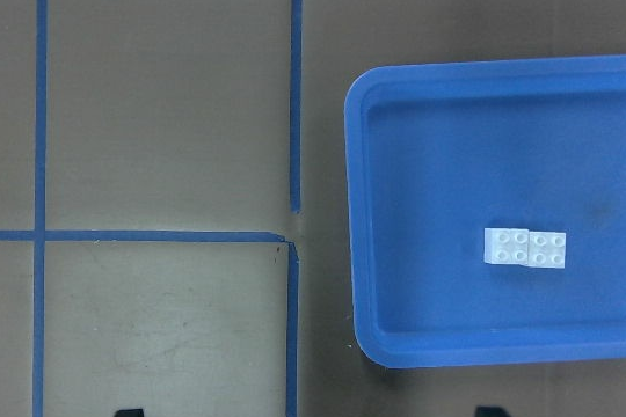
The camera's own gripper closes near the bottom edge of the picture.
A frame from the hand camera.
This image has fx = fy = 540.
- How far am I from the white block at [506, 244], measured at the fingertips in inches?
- 14.9 inches
